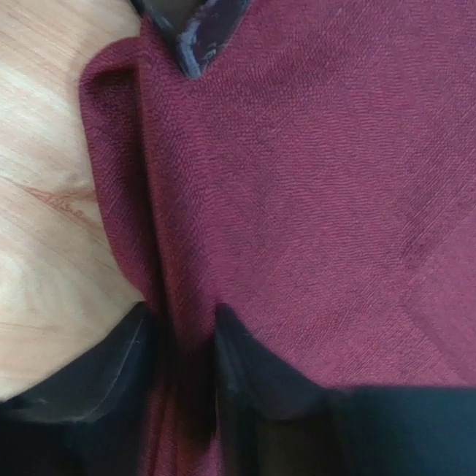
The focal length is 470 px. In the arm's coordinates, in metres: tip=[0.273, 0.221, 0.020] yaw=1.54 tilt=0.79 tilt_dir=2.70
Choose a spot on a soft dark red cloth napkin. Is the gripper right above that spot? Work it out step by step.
Soft dark red cloth napkin: pixel (382, 188)
Spot straight below the gripper: (179, 315)
Error right in the image ≈ 0.081 m
Error up in the image ≈ 0.039 m
Image right, in the arm's axes = (cos(yaw), sin(yaw)) = (cos(1.54), sin(1.54)) = (0.031, 1.000)
Image up, in the arm's axes = (-sin(yaw), cos(yaw)) = (-1.000, 0.031)
Move = error right × image right + error up × image up = 0.081 × (0.031, 1.000) + 0.039 × (-1.000, 0.031) = (-0.036, 0.082) m
Target = tip + move = (0.273, 0.221) + (-0.036, 0.082) = (0.237, 0.303) m
Length of the move = √((-0.036)² + 0.082²) = 0.090 m
Lined up (within 0.02 m)? 0.090 ≥ 0.02, so no
